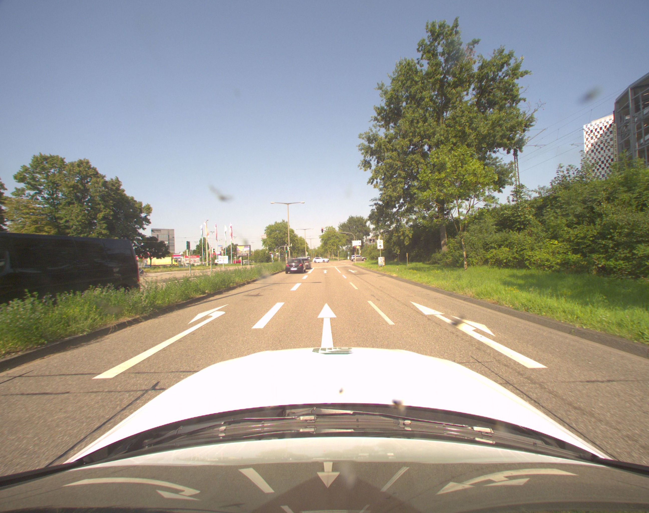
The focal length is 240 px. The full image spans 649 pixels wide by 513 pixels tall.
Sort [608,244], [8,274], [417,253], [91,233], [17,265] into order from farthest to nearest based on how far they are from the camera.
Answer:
[91,233]
[417,253]
[608,244]
[17,265]
[8,274]

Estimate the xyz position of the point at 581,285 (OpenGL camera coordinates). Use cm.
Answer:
(829, -100, -798)

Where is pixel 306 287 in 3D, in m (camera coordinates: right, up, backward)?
(-1.13, -1.64, -12.41)

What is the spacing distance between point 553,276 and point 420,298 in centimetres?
597

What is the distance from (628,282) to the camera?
804cm

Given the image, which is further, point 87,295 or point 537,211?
point 537,211

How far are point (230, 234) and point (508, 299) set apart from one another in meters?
68.6

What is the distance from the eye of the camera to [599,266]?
970 cm

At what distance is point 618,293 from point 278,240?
76.1 m

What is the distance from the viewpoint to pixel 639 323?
4.05 metres

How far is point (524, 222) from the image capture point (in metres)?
17.4

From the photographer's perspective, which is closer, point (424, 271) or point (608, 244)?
point (608, 244)

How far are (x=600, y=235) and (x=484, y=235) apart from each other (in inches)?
346

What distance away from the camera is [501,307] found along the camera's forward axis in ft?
20.5

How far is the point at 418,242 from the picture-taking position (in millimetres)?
33198

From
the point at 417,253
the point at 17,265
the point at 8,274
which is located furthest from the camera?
the point at 417,253

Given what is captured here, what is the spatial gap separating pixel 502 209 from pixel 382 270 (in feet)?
36.6

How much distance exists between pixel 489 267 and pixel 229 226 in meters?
64.2

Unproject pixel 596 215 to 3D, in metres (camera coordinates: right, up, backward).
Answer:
(13.53, 1.98, -12.28)

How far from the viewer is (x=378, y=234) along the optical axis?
30547 millimetres

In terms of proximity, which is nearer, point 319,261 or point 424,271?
point 424,271

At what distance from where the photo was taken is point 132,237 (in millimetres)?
54349

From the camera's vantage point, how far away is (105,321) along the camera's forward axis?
5.25 meters
